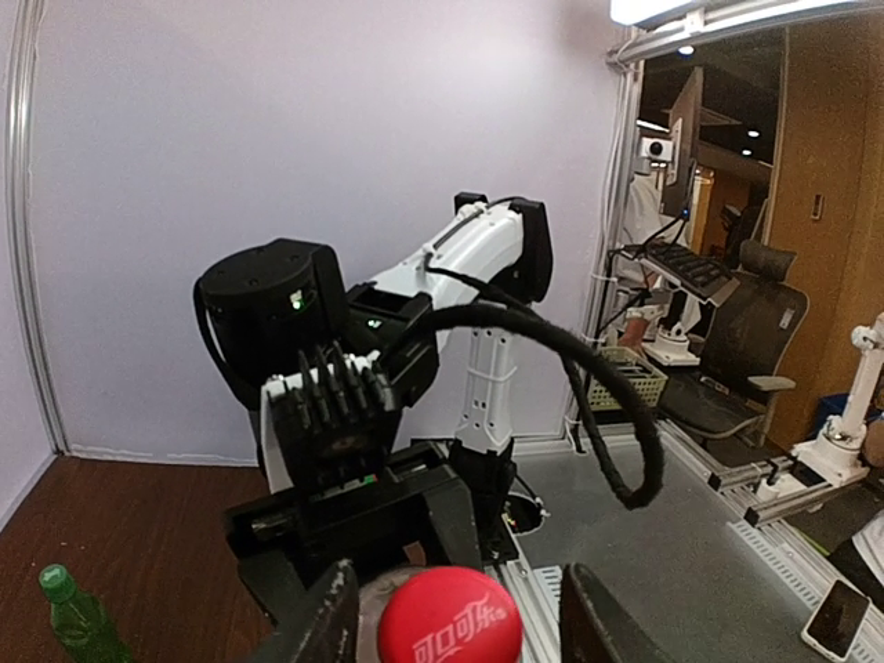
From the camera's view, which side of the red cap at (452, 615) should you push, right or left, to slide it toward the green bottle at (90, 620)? right
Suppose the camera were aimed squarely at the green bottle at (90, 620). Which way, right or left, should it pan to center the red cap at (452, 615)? right
